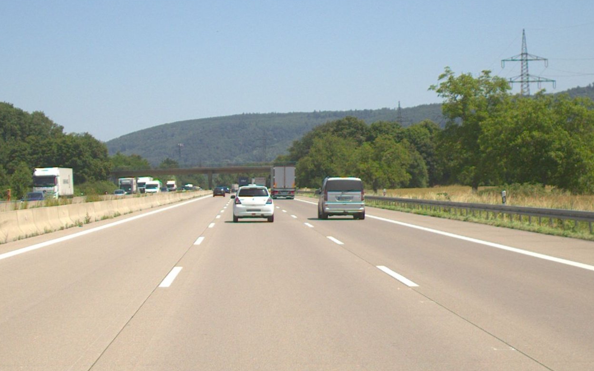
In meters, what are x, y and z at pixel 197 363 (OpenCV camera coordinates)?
(-0.85, 1.52, 13.98)

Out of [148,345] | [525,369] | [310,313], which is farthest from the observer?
[310,313]

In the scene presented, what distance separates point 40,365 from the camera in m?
13.7

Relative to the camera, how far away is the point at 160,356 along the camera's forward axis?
14448 millimetres

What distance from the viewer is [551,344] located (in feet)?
51.1

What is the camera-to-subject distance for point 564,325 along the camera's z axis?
17.5 meters

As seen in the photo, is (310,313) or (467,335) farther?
(310,313)

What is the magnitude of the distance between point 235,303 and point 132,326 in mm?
3748

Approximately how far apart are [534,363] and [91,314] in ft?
22.3

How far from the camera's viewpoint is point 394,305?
20.6 meters

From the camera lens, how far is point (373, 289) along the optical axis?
77.2 feet

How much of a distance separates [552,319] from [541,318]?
119 millimetres

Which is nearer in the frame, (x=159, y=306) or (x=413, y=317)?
(x=413, y=317)

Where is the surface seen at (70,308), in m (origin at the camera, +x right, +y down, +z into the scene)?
(-2.78, 1.50, 20.03)

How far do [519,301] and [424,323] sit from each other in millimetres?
3610

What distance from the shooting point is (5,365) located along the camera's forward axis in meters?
13.9

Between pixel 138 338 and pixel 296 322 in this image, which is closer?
pixel 138 338

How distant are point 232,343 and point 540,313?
5.13 metres

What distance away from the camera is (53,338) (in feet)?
52.6

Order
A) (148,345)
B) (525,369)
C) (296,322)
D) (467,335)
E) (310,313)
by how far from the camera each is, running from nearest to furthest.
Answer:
(525,369) → (148,345) → (467,335) → (296,322) → (310,313)

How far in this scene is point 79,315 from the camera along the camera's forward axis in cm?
1917

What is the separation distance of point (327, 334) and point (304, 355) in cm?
211

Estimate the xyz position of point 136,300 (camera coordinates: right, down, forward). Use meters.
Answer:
(-2.08, 1.48, 21.08)
